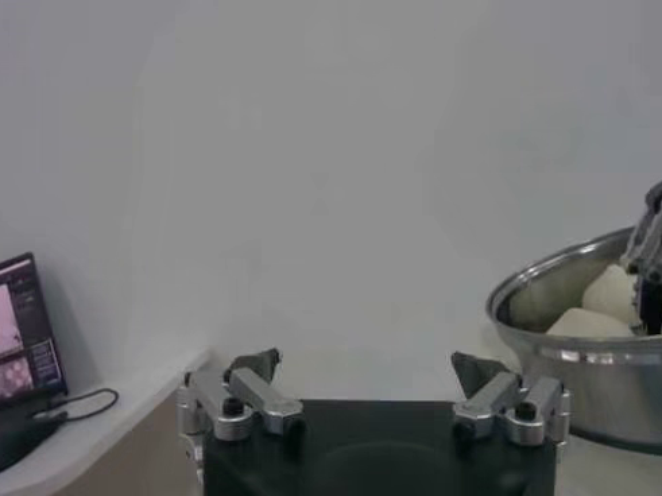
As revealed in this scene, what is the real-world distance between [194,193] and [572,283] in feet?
1.81

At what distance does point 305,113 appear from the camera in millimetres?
672

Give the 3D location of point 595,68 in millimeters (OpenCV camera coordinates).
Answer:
(364, -247, 590)

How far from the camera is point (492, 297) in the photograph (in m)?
0.42

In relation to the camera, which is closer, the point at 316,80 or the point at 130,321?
the point at 316,80

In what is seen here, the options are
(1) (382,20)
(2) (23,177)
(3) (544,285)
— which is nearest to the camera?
(3) (544,285)

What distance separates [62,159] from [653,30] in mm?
899

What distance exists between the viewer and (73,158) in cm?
73.8

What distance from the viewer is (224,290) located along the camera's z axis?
73.1 cm

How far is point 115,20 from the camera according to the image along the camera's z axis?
0.70 meters

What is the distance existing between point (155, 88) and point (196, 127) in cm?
8.9

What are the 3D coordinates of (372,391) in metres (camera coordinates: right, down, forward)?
(0.068, 0.233, 0.717)

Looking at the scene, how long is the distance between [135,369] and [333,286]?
0.37 metres

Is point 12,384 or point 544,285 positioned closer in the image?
point 544,285

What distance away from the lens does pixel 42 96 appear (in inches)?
28.86

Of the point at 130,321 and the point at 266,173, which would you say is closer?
the point at 266,173

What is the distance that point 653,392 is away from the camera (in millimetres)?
248

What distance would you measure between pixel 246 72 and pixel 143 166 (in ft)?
0.73

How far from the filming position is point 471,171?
642 mm

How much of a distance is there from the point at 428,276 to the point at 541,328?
0.26 metres

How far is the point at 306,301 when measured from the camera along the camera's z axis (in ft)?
2.34

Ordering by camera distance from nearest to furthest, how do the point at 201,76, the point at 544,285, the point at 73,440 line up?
the point at 544,285
the point at 73,440
the point at 201,76

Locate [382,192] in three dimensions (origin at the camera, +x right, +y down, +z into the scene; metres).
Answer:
(0.078, -0.084, 0.669)
